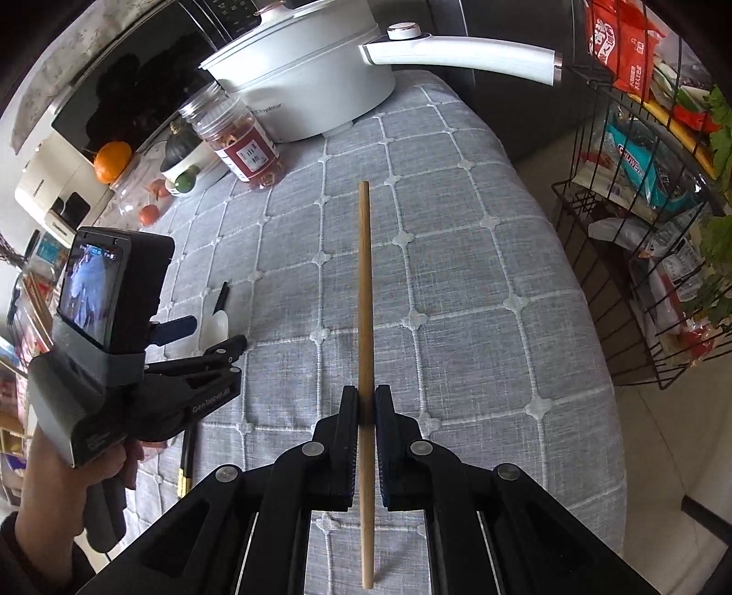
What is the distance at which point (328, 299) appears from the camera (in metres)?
0.218

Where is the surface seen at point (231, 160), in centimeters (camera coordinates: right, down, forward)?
(-14.9, -17.6, 24.4)

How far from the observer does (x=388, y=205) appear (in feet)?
0.757

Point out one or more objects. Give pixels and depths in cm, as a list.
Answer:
- tabletop (481,321): 17.4 cm
- wooden chopstick (364,321): 13.2 cm

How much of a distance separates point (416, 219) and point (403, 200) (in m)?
0.025

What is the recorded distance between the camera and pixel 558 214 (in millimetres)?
314

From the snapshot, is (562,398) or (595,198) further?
(595,198)

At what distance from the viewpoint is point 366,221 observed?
0.516 ft

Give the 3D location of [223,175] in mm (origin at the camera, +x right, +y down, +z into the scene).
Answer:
(-222, -226, 351)

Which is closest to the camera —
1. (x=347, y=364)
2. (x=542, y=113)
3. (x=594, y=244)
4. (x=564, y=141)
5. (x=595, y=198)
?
(x=347, y=364)

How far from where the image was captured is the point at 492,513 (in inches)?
2.22

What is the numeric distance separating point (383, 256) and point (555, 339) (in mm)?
140

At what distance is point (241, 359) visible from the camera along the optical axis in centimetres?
22.5

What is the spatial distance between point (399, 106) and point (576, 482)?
1.363ft

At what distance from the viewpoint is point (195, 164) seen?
0.291 metres

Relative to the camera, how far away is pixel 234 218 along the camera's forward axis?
0.298 m

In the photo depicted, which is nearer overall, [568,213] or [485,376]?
[485,376]

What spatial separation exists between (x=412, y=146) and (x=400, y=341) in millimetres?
204
